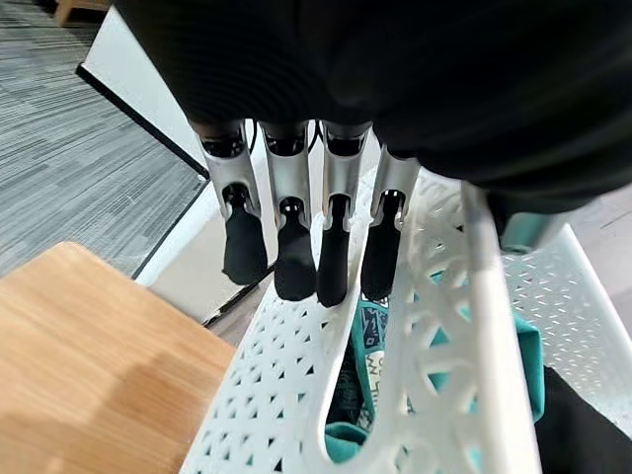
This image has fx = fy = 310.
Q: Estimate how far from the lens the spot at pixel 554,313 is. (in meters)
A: About 0.245 meters from the camera.
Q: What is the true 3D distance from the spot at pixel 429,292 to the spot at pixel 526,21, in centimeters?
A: I'd say 6.2 centimeters.
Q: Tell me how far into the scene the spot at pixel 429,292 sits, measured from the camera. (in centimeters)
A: Maybe 8.7 centimeters.
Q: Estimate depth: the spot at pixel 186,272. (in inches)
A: Roughly 15.3 inches from the viewpoint.
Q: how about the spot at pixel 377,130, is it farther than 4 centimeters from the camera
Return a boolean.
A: true
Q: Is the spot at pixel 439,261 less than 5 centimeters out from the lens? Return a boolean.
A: false
